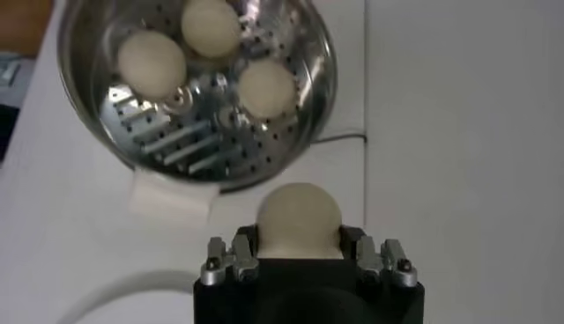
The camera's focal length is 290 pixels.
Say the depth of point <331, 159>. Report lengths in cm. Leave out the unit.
56.6
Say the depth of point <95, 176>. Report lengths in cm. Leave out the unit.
44.7
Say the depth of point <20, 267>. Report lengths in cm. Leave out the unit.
39.8
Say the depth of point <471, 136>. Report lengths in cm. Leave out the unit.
64.4
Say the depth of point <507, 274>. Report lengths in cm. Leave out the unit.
62.0
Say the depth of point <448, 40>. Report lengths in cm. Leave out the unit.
68.0
